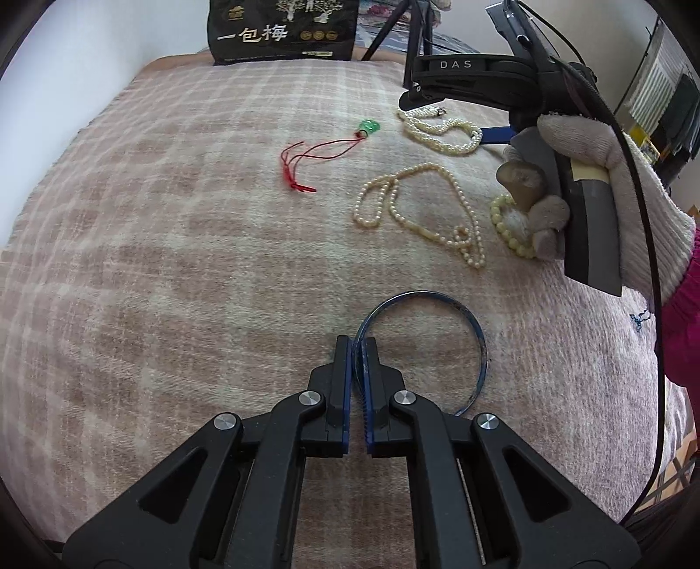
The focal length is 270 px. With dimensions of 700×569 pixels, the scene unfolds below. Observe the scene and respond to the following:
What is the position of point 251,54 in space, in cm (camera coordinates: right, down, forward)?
(-15.4, -34.4, 29.4)

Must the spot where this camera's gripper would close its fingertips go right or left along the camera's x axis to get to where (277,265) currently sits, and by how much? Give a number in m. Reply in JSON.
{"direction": "left", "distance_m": 0.038}

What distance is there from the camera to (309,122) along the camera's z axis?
208 mm

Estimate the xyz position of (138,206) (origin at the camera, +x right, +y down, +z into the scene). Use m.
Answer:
(-0.150, -0.049, 0.143)

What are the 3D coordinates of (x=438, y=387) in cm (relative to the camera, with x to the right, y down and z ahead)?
(4.2, 5.3, 11.6)

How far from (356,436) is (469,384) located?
0.06m

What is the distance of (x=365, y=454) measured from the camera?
9.8cm

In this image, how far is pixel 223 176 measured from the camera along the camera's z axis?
0.535ft

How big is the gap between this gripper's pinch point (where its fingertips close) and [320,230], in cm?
6.5

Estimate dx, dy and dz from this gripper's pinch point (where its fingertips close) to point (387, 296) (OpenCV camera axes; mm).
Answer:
(19, -24, 5)

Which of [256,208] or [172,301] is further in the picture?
[256,208]

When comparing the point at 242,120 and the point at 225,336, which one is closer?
the point at 225,336

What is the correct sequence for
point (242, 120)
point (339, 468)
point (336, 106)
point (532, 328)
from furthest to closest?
point (336, 106) > point (242, 120) > point (532, 328) > point (339, 468)

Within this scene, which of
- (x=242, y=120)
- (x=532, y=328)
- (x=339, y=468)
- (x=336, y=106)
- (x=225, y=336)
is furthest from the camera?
(x=336, y=106)

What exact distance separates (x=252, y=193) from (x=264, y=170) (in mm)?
24

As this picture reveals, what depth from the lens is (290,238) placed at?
14.5cm

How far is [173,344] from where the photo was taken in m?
0.11

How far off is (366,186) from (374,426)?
0.14 meters

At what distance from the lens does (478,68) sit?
0.11 meters

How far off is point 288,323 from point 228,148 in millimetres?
150

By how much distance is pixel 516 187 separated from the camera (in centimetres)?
14.0

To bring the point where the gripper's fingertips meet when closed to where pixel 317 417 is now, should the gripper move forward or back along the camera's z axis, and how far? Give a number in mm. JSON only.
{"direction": "back", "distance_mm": 57}

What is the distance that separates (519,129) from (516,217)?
0.07 metres

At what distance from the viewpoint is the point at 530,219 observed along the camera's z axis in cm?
14.2

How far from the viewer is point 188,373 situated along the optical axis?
0.10m

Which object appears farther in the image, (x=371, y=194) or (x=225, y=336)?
(x=371, y=194)

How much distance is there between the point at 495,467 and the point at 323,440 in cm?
4.7
